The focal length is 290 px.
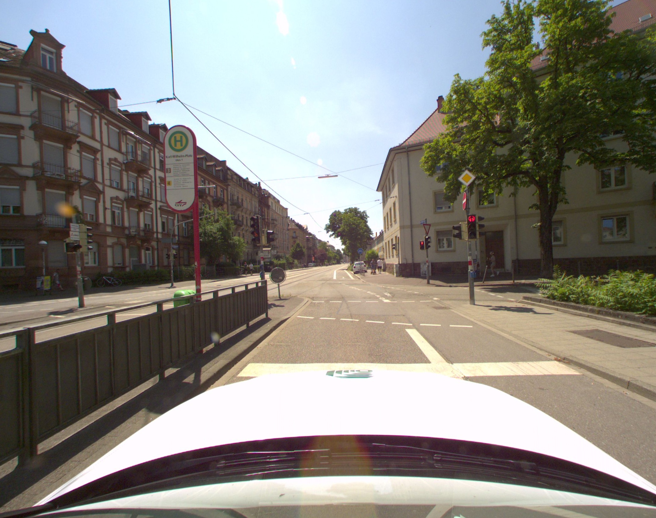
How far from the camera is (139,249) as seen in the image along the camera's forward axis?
31065 mm

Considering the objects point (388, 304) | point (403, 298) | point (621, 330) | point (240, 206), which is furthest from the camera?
point (240, 206)

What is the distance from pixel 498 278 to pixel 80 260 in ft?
103

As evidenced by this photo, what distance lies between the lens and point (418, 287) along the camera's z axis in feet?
53.4

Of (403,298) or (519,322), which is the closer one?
(519,322)

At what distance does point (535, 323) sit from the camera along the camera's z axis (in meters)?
6.26

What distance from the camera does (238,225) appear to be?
2115 inches

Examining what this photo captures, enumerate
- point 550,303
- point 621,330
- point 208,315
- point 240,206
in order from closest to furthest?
point 208,315, point 621,330, point 550,303, point 240,206

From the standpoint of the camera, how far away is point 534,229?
60.1ft

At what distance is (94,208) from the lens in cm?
2604

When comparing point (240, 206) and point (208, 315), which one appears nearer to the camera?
point (208, 315)

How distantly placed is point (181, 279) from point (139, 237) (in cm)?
557

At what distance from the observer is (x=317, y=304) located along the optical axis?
10.6 metres

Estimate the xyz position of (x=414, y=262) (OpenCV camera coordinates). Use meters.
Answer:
(7.01, 0.32, 22.50)

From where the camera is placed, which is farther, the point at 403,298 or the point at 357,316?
the point at 403,298

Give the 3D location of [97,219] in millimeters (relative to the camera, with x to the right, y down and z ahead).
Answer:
(-19865, -3362, 26147)

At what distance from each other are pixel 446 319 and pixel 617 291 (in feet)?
12.6

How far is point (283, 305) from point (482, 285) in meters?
11.4

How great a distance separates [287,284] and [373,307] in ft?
41.6

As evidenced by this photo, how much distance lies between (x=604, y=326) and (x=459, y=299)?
508 cm

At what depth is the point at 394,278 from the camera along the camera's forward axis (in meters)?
22.5

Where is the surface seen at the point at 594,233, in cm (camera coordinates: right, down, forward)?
(1628, -155, 1640)

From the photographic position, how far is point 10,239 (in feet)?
71.7
